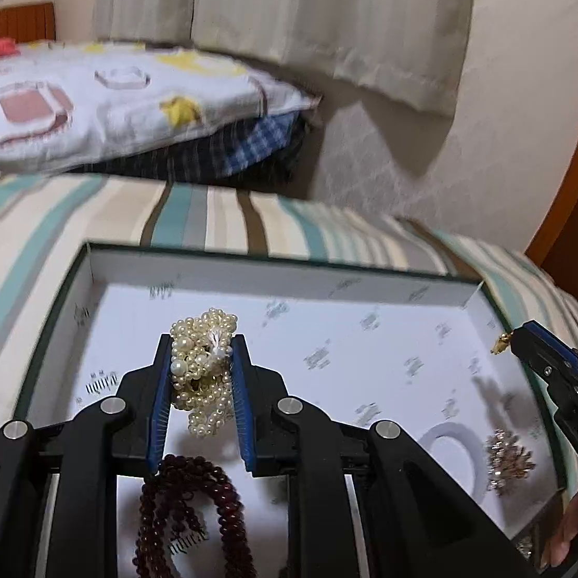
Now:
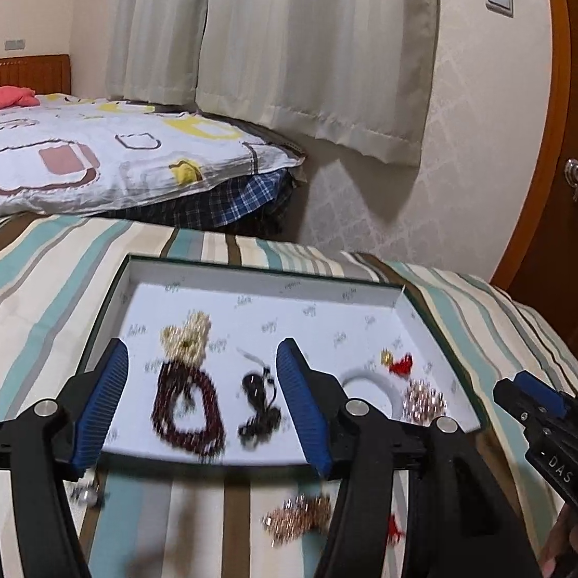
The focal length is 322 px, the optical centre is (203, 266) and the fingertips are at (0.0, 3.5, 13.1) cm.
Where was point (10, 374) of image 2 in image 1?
out of view
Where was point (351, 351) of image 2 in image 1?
[428, 388]
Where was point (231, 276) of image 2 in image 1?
[254, 272]
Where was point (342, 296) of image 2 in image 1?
[409, 297]
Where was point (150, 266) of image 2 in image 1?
[123, 258]
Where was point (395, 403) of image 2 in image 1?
[480, 470]
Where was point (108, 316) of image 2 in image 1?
[54, 352]
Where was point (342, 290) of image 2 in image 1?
[410, 289]
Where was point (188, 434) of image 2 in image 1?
out of view
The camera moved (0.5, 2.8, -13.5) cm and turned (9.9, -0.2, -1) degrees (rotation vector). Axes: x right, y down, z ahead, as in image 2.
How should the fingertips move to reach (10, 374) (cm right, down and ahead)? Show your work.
Match in image 1: out of view, so can't triangulate
Estimated depth: about 21.1 cm
Right of the camera: about -15.3 cm
Down from the camera: about 8.6 cm
From the fingertips = (right, down, depth) - fingertips = (-15.3, 8.6, 21.1) - (0.0, 3.5, 13.1) = (-15.3, 5.1, 8.0) cm
If I closed now, would that point be between the fingertips? no
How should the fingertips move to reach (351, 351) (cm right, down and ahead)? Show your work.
Match in image 1: (428, 388)
Lens distortion: too large to triangulate
Estimated depth: about 28.3 cm
Right of the camera: about 14.5 cm
Down from the camera: about 8.4 cm
From the fingertips = (right, down, depth) - fingertips = (14.5, 8.4, 28.3) - (0.0, 3.5, 13.1) = (14.5, 4.9, 15.2) cm
If I closed now, would that point be between the fingertips? no
